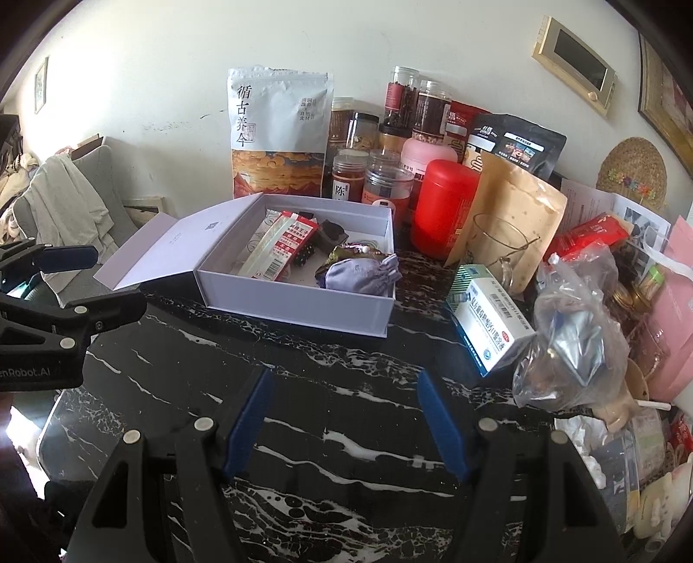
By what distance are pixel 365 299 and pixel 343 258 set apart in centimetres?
5.0

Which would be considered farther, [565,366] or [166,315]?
[166,315]

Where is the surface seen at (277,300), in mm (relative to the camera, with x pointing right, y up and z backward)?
(-73, -1, -286)

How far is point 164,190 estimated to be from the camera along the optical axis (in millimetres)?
738

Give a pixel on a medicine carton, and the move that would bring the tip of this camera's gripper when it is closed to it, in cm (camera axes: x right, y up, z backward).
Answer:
(494, 321), offset (16.0, 1.3, -12.4)

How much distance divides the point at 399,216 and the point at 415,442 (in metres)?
0.363

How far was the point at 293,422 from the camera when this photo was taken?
0.224 metres

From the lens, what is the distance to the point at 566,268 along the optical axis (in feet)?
0.682

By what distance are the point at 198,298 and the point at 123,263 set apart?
219 millimetres

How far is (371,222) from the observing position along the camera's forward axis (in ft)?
1.461

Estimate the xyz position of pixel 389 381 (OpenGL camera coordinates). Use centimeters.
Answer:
(4.6, -8.5, -26.5)

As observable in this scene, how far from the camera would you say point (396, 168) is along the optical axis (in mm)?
431

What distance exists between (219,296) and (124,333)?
151 mm

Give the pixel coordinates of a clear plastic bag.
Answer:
(568,329)

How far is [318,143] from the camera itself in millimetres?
383

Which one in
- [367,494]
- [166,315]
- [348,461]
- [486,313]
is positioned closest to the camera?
[367,494]

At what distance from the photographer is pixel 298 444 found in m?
0.209

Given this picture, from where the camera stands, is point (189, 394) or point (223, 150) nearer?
point (189, 394)

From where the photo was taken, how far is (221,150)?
2.020 ft
